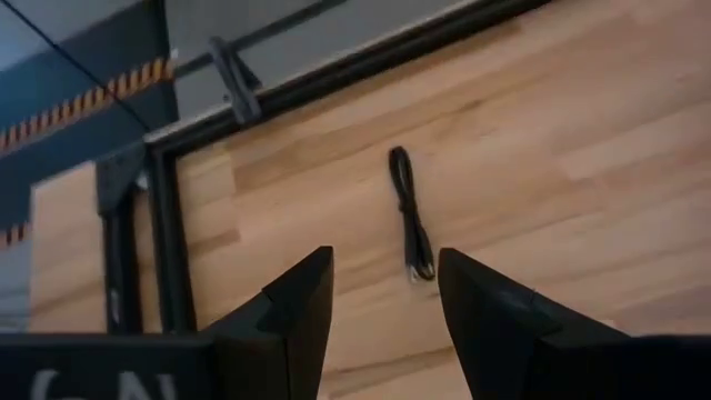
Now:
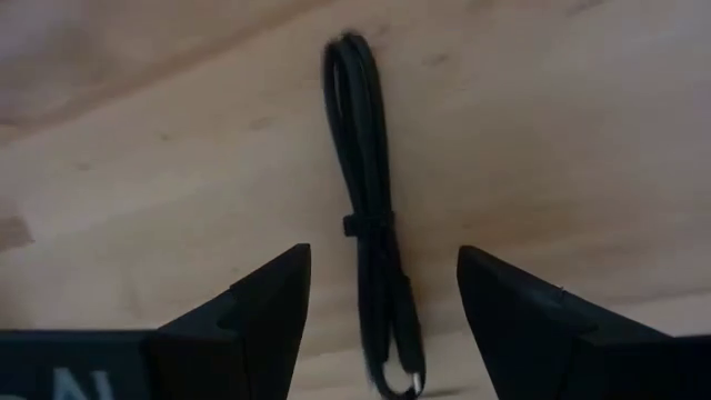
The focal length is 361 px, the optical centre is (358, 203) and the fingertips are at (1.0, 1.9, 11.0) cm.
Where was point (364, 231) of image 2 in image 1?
[406, 211]
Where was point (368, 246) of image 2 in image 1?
[407, 214]
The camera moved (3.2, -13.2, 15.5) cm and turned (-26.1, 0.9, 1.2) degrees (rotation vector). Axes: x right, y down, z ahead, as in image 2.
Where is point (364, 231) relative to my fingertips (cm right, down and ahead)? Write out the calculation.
In image 1: (406, 211)
Lens distortion: small
Corrected for the turn = (406, 211) rotated by (26.1, -0.9, -1.2) degrees = (403, 35)
Parallax in y = 35 - 231 = -196 px
Pixels from centre = 35 - 203 = -168 px
Depth = (focal length · move down - pixels from centre · move ahead) / parallax = (361 · (-13.2) - (-168) · 15.5) / (-196) = (-4765.2 - (-2604)) / (-196) = -2161.2 / (-196) = 11.0 cm
Right of the camera = (x - centre x) · depth / focal length = (364 - 358) · 11.0 / 361 = 0.2 cm
Down from the camera = (y - centre y) · depth / focal length = (231 - 203) · 11.0 / 361 = 0.9 cm
From the fingertips = (right, down, depth) - fingertips = (0.2, 0.9, 11.0) - (1.0, 1.9, 11.0) = (-0.8, -1.0, 0.0) cm
Between the fingers? yes
